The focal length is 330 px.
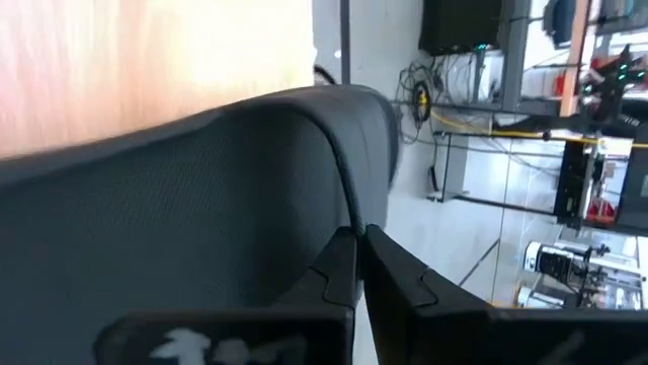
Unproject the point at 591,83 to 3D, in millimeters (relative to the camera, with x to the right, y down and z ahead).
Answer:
(1681, -637, 2047)

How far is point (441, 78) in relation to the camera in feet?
7.723

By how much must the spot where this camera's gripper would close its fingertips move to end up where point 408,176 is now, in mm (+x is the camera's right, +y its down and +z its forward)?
(564, -72, 2160)

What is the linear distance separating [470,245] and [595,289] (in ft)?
8.571

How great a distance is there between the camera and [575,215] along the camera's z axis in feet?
6.718

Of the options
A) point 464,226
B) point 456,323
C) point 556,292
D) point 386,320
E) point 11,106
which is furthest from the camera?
point 556,292

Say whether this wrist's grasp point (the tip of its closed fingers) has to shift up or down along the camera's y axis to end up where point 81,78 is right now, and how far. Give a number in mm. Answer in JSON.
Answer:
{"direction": "up", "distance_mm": 63}

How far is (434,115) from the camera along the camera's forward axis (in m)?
2.400

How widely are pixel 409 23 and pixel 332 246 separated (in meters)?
2.222

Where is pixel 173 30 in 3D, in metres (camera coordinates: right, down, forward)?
(-0.076, -0.076, 0.161)

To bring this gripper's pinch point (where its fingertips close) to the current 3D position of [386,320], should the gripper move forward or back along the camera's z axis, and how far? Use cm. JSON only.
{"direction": "back", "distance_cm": 3.5}

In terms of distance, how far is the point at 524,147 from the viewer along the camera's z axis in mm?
2342

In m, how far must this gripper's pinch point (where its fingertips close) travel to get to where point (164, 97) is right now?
0.123

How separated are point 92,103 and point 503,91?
2392 millimetres

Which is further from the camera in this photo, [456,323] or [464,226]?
[464,226]

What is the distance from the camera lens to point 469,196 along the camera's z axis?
2.822 meters

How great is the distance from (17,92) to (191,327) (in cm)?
14.4

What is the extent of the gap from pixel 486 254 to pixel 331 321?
4325 millimetres

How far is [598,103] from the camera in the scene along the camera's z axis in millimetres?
2062

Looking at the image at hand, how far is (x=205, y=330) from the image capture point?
0.035 metres

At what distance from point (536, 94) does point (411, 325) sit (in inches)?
104.17

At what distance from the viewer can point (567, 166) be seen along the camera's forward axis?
2040mm

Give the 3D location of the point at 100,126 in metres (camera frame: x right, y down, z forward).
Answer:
(-0.100, -0.026, 0.145)

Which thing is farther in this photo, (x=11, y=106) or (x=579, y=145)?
(x=579, y=145)

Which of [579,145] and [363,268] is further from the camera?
[579,145]

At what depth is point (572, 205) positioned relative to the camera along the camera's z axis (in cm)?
205.3

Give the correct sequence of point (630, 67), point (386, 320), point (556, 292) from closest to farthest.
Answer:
1. point (386, 320)
2. point (630, 67)
3. point (556, 292)
